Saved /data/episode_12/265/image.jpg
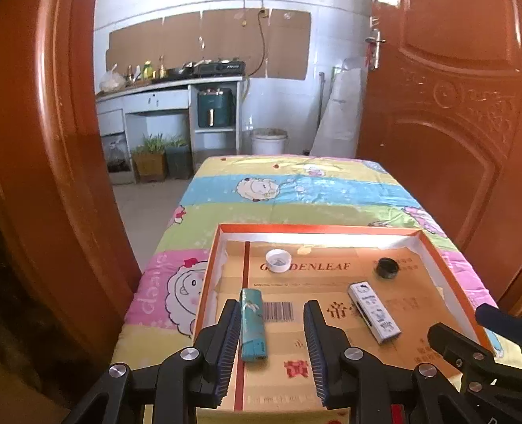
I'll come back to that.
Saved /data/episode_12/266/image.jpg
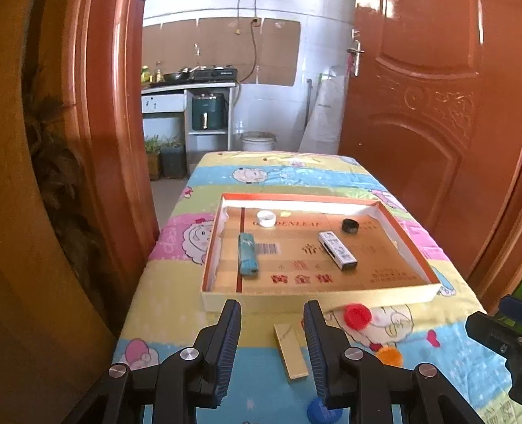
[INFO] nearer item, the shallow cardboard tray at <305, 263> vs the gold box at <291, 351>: the gold box
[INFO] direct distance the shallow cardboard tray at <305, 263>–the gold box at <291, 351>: 14.0 centimeters
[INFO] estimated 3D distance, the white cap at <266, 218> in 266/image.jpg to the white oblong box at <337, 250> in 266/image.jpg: 13.5 centimeters
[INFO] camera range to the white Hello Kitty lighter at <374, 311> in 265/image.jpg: 21.5 centimeters
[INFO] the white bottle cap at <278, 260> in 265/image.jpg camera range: 29.0 centimeters
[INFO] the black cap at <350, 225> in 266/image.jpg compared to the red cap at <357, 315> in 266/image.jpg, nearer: the red cap
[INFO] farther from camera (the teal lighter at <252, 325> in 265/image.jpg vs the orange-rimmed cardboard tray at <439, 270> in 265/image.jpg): the orange-rimmed cardboard tray
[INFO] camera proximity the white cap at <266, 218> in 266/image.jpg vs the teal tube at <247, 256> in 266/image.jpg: the teal tube
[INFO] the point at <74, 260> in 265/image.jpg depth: 16.9 centimeters
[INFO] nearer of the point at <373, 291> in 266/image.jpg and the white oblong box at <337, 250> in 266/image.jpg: the point at <373, 291> in 266/image.jpg
